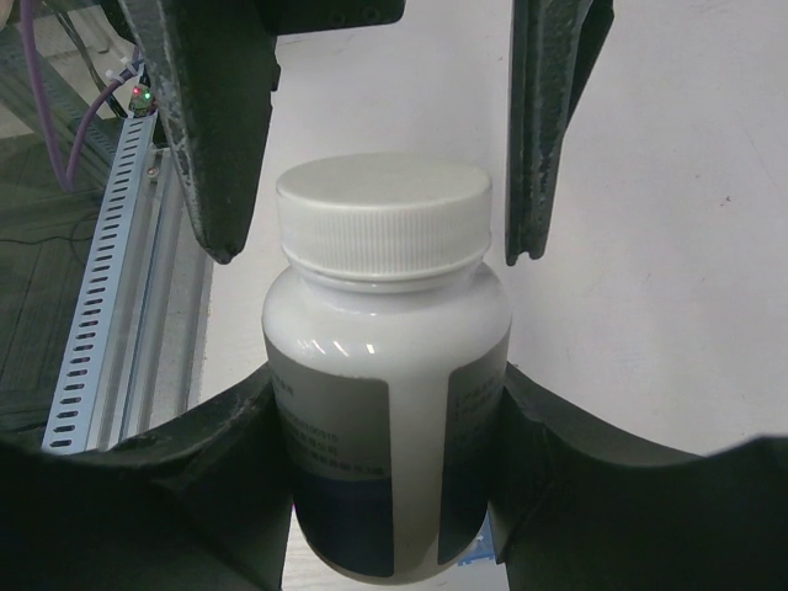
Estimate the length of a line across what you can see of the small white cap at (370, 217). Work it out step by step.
Physical size ≈ 3.7 cm
Opposite edges: (280, 217), (489, 217)
Size in pixels = 489 - 280 = 209 px
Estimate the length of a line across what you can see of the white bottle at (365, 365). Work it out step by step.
Physical size ≈ 4.8 cm
Opposite edges: (268, 355), (502, 381)
Size in pixels = √((502 - 268)² + (381 - 355)²) = 235 px
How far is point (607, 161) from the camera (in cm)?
38.6
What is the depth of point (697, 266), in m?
0.336
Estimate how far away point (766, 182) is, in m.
0.355
